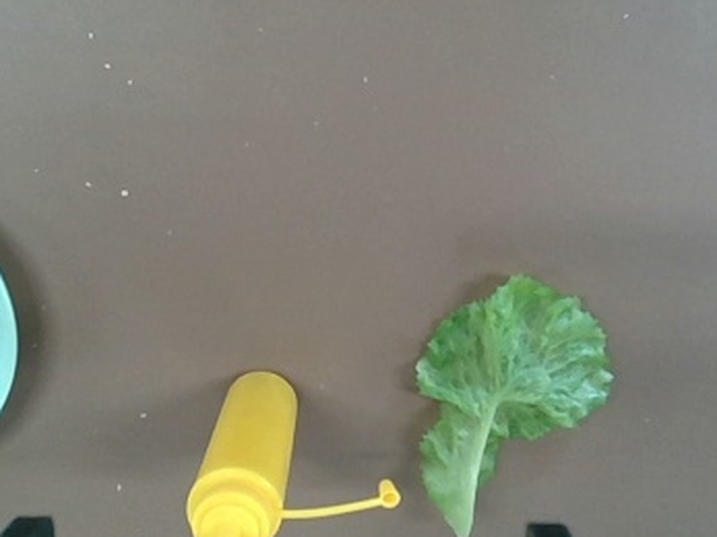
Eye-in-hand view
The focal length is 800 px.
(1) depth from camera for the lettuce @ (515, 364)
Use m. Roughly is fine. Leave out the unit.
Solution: 0.51
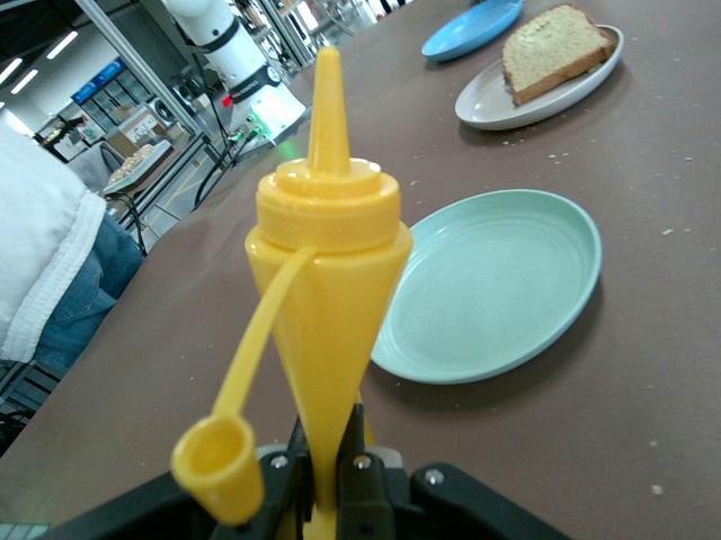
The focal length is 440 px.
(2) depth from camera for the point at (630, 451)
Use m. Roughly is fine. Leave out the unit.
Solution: 0.22
